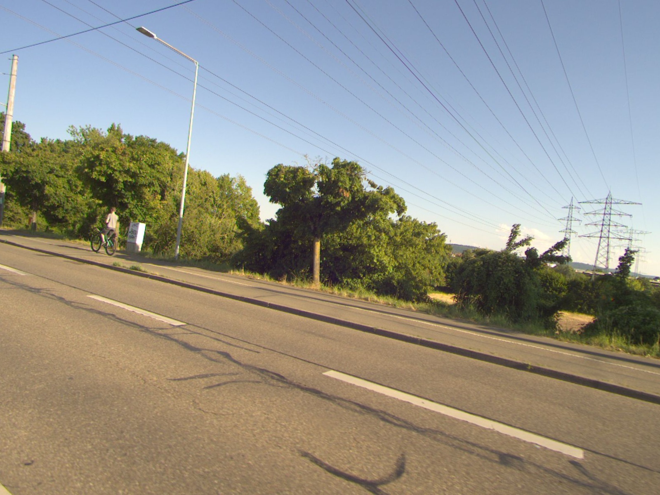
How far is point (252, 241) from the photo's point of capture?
57.8 feet

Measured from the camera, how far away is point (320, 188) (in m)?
13.2

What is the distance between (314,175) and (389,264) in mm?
4299

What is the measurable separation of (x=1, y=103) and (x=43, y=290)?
28556 mm

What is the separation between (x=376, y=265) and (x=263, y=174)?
5.55 metres

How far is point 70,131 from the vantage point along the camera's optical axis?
28314mm

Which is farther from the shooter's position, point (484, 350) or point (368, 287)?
point (368, 287)

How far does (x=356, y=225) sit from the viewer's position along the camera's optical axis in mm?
16907

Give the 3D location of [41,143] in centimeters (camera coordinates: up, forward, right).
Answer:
(1349, 5855, -3905)

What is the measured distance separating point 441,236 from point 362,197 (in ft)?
23.2

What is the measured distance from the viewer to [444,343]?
7631 millimetres

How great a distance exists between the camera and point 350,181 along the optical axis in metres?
12.4

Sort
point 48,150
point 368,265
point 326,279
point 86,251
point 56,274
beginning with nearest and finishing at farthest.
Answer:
point 56,274 → point 368,265 → point 326,279 → point 86,251 → point 48,150

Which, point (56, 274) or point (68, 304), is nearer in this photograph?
point (68, 304)

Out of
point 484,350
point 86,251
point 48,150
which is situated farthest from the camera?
point 48,150

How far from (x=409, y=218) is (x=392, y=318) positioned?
8.09 meters

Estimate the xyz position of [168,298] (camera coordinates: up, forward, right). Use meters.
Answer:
(-1.14, 9.64, -3.69)

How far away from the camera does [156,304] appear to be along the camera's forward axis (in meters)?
8.74

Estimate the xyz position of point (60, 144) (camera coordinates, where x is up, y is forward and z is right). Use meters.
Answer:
(14.56, 63.73, -39.70)

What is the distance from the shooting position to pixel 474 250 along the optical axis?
1523cm

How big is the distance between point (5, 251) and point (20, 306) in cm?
1133

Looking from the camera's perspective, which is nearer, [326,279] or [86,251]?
[326,279]

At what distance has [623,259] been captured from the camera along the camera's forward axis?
1236cm
